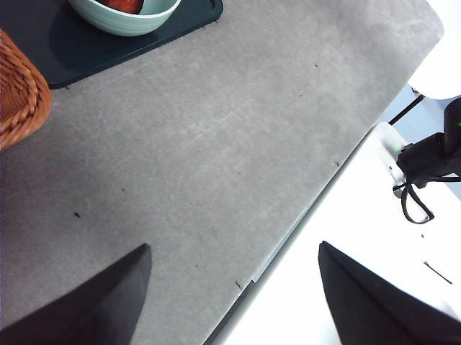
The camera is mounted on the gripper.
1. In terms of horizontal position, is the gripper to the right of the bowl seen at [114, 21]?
yes
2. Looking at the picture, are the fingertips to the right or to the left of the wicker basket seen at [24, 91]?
right
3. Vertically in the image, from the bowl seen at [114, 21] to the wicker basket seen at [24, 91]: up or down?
down
